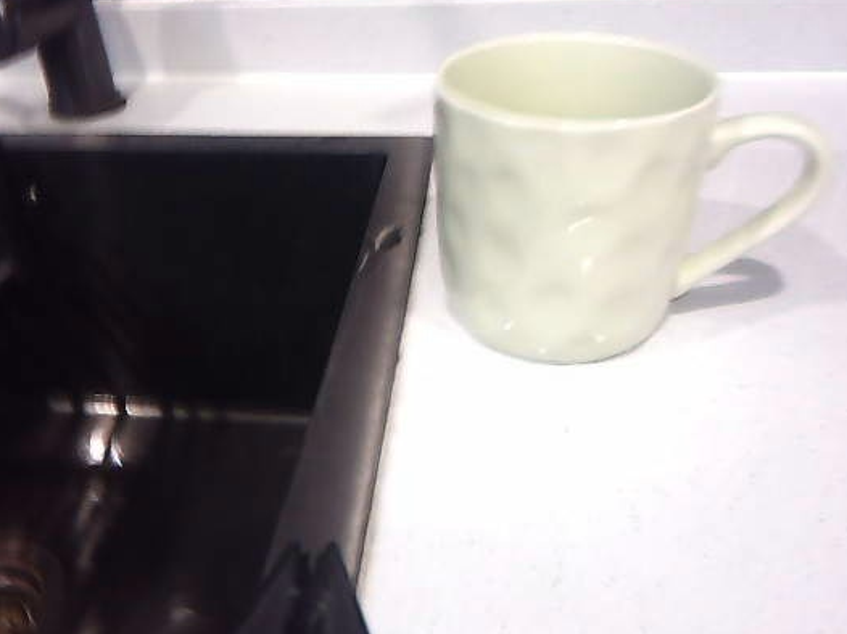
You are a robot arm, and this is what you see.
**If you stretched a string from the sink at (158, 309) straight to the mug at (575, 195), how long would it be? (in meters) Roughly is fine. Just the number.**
0.34

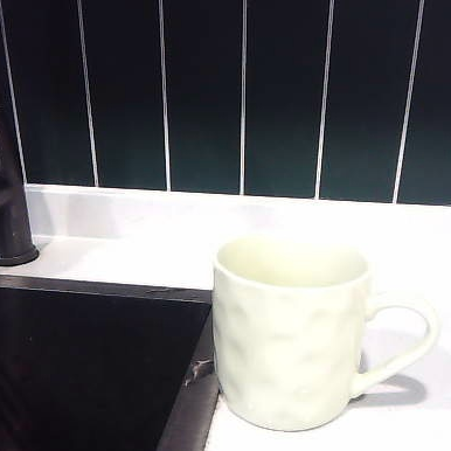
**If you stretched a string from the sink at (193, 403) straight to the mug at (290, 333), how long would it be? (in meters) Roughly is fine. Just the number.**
0.08

